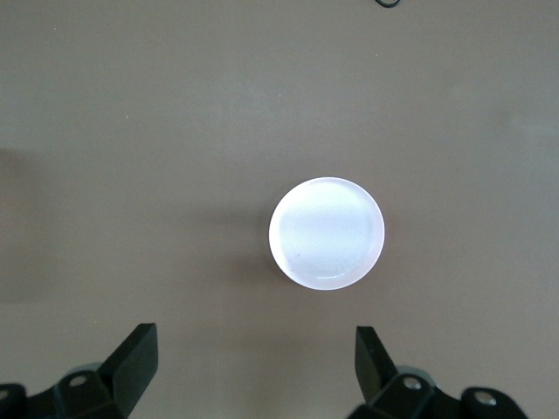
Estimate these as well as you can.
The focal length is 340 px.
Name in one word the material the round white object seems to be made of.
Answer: Plastic
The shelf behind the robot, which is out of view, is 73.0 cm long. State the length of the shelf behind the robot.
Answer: 73.0 cm
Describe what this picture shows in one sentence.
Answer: A round white dish-like object sits on a plain greyish-brown surface, with two black gripper fingers reaching in from the bottom edge.
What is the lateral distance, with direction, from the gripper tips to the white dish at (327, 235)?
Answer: Right 3.5 inches.
